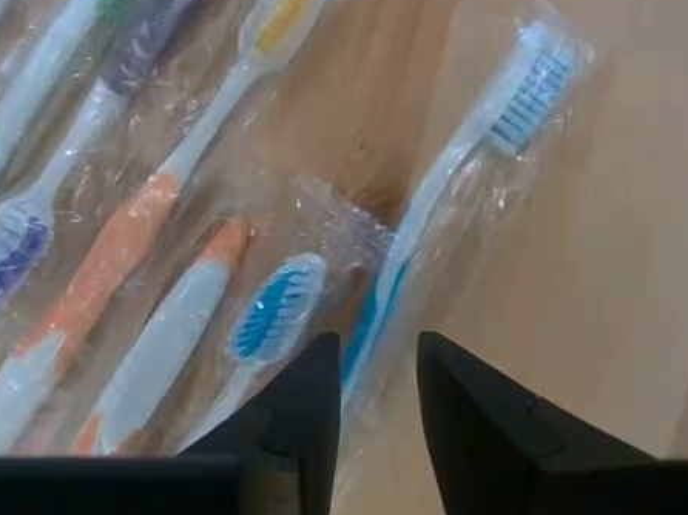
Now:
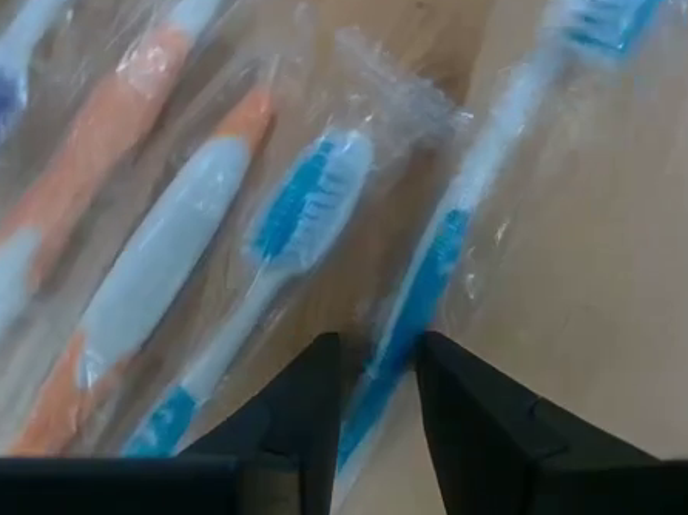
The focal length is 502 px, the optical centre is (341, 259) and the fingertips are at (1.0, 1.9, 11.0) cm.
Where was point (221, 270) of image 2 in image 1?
[209, 363]
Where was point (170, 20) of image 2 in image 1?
[163, 173]
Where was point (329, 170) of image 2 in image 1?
[290, 289]
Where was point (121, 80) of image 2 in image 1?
[126, 219]
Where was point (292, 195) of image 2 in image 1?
[262, 308]
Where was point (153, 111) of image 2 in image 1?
[151, 241]
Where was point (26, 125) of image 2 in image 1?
[53, 257]
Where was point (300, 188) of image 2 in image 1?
[268, 303]
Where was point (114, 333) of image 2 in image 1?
[124, 415]
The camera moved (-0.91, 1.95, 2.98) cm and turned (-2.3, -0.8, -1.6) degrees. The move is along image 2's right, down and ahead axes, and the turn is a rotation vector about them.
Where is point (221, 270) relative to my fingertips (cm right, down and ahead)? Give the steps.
In image 1: (209, 363)
Lens distortion: small
Corrected for the turn = (209, 363) rotated by (2.3, 0.8, 1.6) degrees = (215, 338)
Disparity in y = 338 - 270 = 68 px
Pixels from centre = 338 - 259 = 79 px
Depth = (focal length × move down - pixels from centre × move ahead) / disparity = (502 × 1.95 - 79 × 2.98) / 68 = (978.9 - 235.42) / 68 = 743.48 / 68 = 10.9 cm
Right of the camera = (x - centre x) × depth / focal length = (221 - 341) × 10.9 / 502 = -2.6 cm
Down from the camera = (y - centre y) × depth / focal length = (270 - 259) × 10.9 / 502 = 0.2 cm
From the fingertips = (right, down, depth) - fingertips = (-2.6, 0.2, 10.9) - (1.0, 1.9, 11.0) = (-3.6, -1.7, -0.1) cm
Would the fingertips close on that exact spot? maybe
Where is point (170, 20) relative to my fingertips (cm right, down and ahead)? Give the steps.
In image 1: (163, 173)
Lens distortion: small
Corrected for the turn = (163, 173) rotated by (2.3, 0.8, 1.6) degrees = (172, 148)
Disparity in y = 148 - 20 = 128 px
Pixels from centre = 148 - 259 = -111 px
Depth = (focal length × move down - pixels from centre × move ahead) / disparity = (502 × 1.95 - (-111) × 2.98) / 128 = (978.9 - (-330.78)) / 128 = 1309.68 / 128 = 10.2 cm
Right of the camera = (x - centre x) × depth / focal length = (170 - 341) × 10.2 / 502 = -3.5 cm
Down from the camera = (y - centre y) × depth / focal length = (20 - 259) × 10.2 / 502 = -4.9 cm
From the fingertips = (right, down, depth) - fingertips = (-3.5, -4.9, 10.2) - (1.0, 1.9, 11.0) = (-4.5, -6.8, -0.8) cm
Would the fingertips close on that exact spot? no
